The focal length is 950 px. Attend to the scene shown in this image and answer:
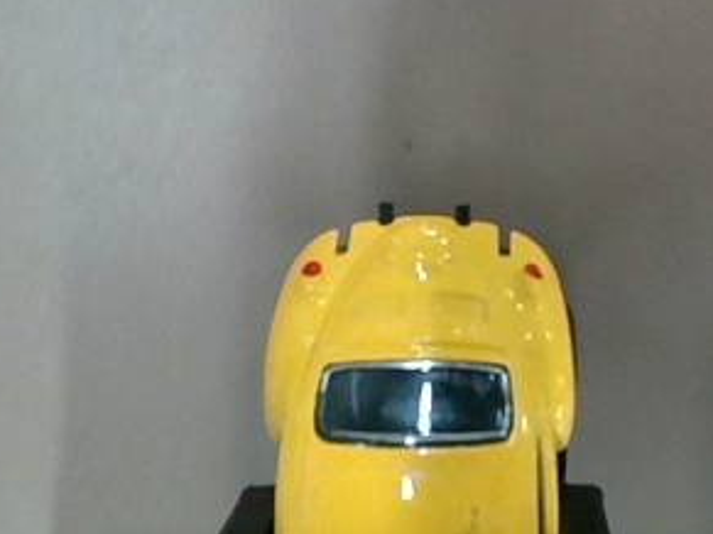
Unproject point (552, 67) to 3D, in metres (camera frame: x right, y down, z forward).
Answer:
(0.055, -0.056, 0.260)

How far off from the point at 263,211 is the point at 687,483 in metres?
0.16

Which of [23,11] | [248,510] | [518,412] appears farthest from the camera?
[23,11]

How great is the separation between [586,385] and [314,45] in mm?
130

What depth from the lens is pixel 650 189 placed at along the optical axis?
271 millimetres

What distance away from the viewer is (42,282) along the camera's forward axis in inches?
10.76

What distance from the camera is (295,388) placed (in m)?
0.14

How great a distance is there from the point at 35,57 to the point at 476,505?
0.19 metres

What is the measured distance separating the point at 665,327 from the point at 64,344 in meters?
0.17

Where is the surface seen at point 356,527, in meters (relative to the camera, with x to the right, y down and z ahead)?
(0.000, 0.033, 0.125)

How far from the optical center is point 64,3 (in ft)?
0.83

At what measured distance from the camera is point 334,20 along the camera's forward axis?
25.5 centimetres

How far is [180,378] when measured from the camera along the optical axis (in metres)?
0.28

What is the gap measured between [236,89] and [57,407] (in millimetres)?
103

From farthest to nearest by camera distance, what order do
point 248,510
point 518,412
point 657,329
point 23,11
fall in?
point 657,329 → point 23,11 → point 248,510 → point 518,412

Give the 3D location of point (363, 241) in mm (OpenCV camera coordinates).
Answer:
(1, -4, 145)

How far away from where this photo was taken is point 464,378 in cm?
12.5

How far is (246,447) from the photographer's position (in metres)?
0.29

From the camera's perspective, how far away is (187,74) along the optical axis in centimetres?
25.8

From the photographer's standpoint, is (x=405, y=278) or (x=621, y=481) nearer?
(x=405, y=278)

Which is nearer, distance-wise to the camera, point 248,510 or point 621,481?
point 248,510
